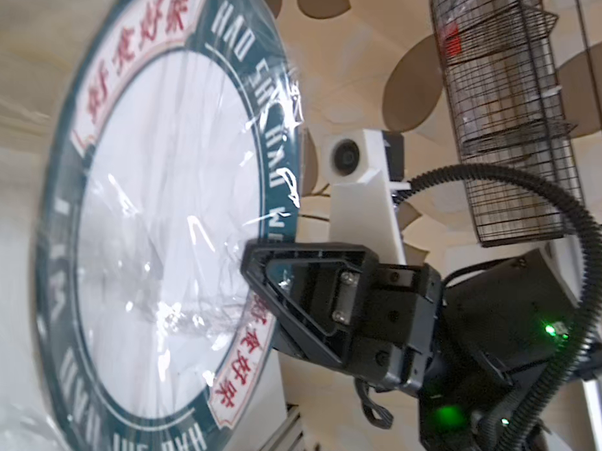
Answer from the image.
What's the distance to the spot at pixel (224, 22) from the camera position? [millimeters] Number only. 170
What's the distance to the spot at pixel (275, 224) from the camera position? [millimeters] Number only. 260
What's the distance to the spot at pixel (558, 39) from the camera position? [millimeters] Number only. 688
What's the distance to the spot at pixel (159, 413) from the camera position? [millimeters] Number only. 175
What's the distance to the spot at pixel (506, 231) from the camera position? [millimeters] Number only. 688
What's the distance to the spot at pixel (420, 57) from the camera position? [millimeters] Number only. 754
